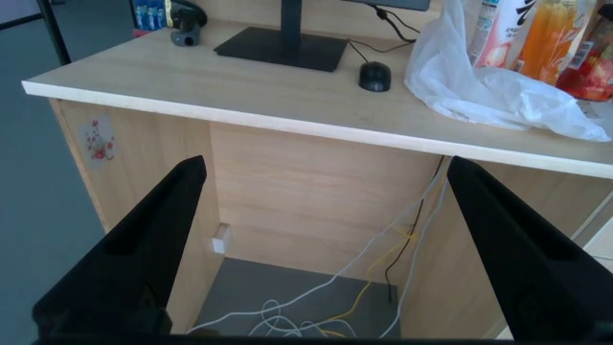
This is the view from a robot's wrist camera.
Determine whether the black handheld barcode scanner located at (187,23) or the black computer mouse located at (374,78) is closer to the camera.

Depth-wise, of the black handheld barcode scanner located at (187,23) and the black computer mouse located at (374,78), the nearer is the black computer mouse.

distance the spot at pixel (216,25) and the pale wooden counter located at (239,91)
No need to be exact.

The real-world distance between the spot at pixel (216,25) and the pale wooden counter located at (239,91) is approximately 380 millimeters.

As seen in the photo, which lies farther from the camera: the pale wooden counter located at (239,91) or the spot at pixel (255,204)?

Of the pale wooden counter located at (239,91) and the spot at pixel (255,204), the camera is farther from the spot at pixel (255,204).

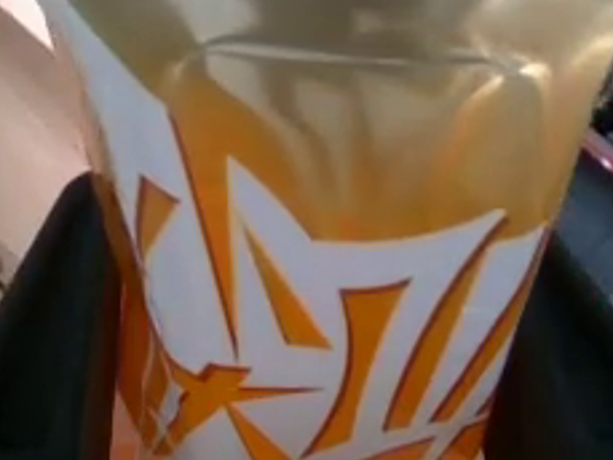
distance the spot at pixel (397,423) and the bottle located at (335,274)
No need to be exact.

The real-world distance between the spot at pixel (397,423) and the bottle located at (335,274) is approximately 22 millimeters.

